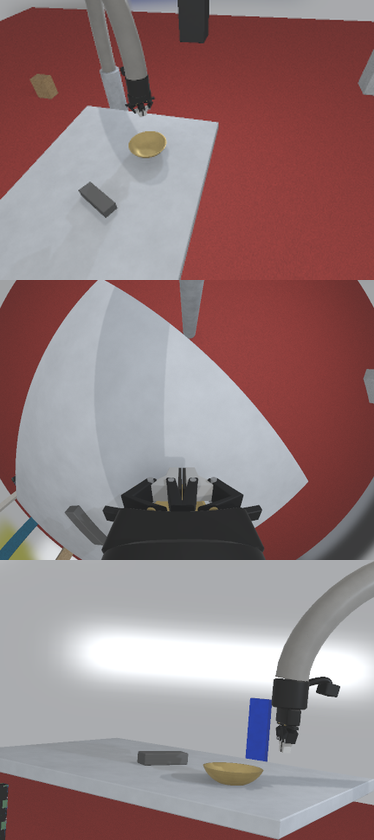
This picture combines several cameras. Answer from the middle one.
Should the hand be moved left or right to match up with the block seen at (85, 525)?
Left.
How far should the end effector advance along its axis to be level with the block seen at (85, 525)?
~54 mm.
